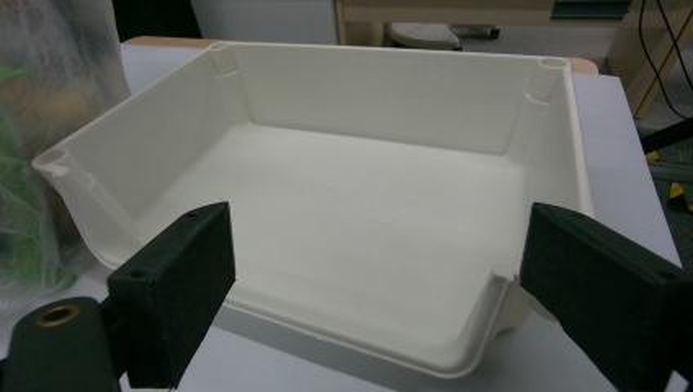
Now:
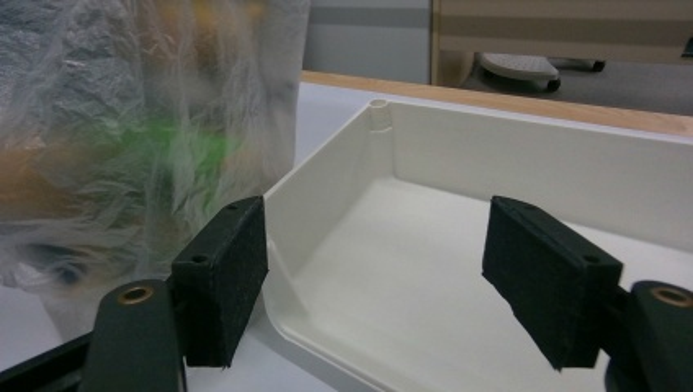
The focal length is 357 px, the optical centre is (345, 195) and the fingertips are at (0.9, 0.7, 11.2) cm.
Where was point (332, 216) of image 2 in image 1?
[181, 161]
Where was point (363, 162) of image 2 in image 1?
[214, 108]
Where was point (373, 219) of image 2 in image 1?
[230, 162]
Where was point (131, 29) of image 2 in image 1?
out of view
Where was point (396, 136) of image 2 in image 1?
[245, 79]
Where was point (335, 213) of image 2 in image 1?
[185, 157]
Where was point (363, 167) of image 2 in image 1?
[214, 113]
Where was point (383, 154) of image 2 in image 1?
[235, 100]
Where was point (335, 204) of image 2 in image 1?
[183, 149]
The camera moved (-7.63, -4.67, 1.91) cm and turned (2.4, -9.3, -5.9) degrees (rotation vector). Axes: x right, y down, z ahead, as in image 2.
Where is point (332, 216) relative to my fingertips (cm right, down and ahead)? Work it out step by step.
Match in image 1: (181, 161)
Lens distortion: small
Without the rotation = (181, 161) rotated by (-2.4, 9.3, 5.9) degrees = (250, 165)
Disparity in x = 250 - 332 = -82 px
Pixels from centre = 250 - 345 = -95 px
Depth = (focal length * move right - pixels from centre * move ahead) / disparity = (357 * (-7.63) - (-95) * 1.91) / (-82) = (-2723.91 - (-181.45)) / (-82) = -2542.46 / (-82) = 31.0 cm
Right of the camera = (x - centre x) * depth / focal length = (332 - 345) * 31.0 / 357 = -1.1 cm
Down from the camera = (y - centre y) * depth / focal length = (216 - 195) * 31.0 / 357 = 1.8 cm
From the fingertips = (right, down, depth) - fingertips = (-1.1, 1.8, 31.0) - (0.9, 0.7, 11.2) = (-2.0, 1.1, 19.8) cm
Between the fingers? no
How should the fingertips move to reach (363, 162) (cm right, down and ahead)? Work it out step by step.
Match in image 1: (214, 108)
Lens distortion: small
Without the rotation = (214, 108) rotated by (-2.4, 9.3, 5.9) degrees = (286, 118)
Disparity in x = 286 - 363 = -77 px
Pixels from centre = 286 - 345 = -59 px
Depth = (focal length * move right - pixels from centre * move ahead) / disparity = (357 * (-7.63) - (-59) * 1.91) / (-77) = (-2723.91 - (-112.69)) / (-77) = -2611.22 / (-77) = 33.9 cm
Right of the camera = (x - centre x) * depth / focal length = (363 - 345) * 33.9 / 357 = 1.7 cm
Down from the camera = (y - centre y) * depth / focal length = (162 - 195) * 33.9 / 357 = -3.1 cm
From the fingertips = (right, down, depth) - fingertips = (1.7, -3.1, 33.9) - (0.9, 0.7, 11.2) = (0.8, -3.8, 22.7) cm
Between the fingers? no
